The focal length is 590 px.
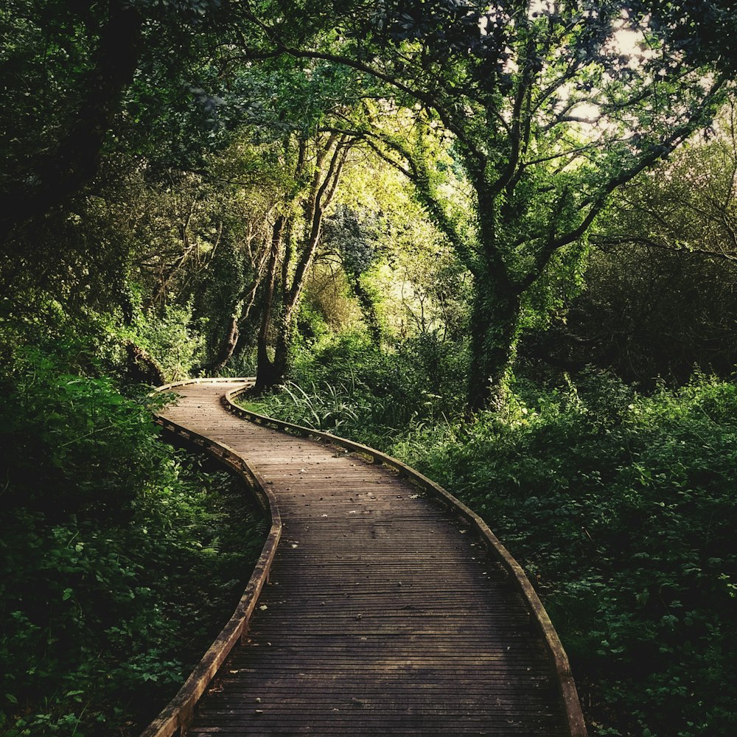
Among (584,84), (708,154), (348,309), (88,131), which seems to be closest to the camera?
(88,131)

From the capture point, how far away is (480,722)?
154 inches

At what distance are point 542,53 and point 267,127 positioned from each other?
5.21 metres

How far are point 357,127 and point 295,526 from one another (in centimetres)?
1258

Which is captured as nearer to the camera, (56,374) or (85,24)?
(85,24)

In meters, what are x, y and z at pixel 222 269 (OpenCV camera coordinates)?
(-7.03, -4.76, 28.16)

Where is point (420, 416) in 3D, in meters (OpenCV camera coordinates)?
(1.33, 1.24, 15.02)

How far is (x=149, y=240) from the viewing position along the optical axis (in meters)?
14.7

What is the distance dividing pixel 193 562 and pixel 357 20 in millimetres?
7152

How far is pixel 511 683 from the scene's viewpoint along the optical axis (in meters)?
4.36

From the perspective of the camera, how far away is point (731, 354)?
15.6 meters

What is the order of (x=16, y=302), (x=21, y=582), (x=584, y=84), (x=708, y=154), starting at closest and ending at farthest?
(x=21, y=582) → (x=16, y=302) → (x=584, y=84) → (x=708, y=154)

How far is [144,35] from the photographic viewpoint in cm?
738

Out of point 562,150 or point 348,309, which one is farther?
point 348,309

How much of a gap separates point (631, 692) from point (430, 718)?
170cm

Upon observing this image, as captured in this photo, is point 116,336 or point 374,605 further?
point 116,336

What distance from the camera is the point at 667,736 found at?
4012mm

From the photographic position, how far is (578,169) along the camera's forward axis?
13.5 metres

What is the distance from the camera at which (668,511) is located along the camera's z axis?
652 centimetres

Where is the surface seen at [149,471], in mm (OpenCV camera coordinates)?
(-3000, 1407, 8016)

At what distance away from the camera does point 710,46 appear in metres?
5.79

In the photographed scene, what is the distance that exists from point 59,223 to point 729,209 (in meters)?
15.6

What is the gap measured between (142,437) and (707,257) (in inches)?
577
